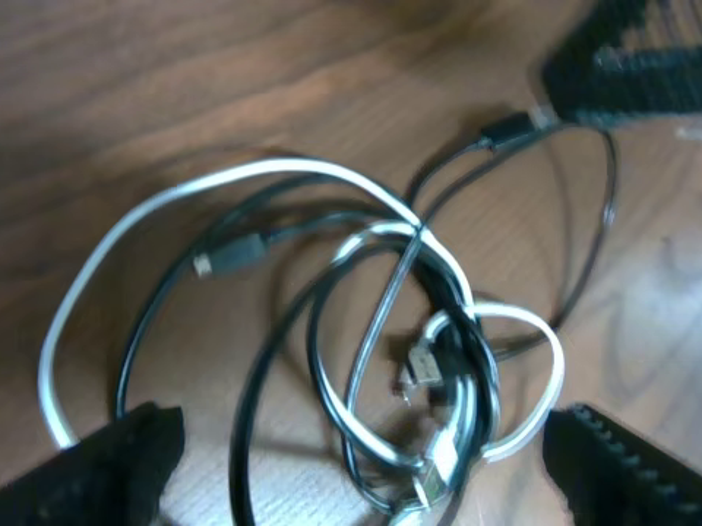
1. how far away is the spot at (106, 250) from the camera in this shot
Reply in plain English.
It's about 7.0 inches away.
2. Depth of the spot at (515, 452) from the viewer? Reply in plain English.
Its depth is about 8.9 inches.
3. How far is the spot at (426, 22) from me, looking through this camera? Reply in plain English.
The spot at (426, 22) sits about 10.4 inches away.
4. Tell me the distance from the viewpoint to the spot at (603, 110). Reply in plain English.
That's 4.0 inches.
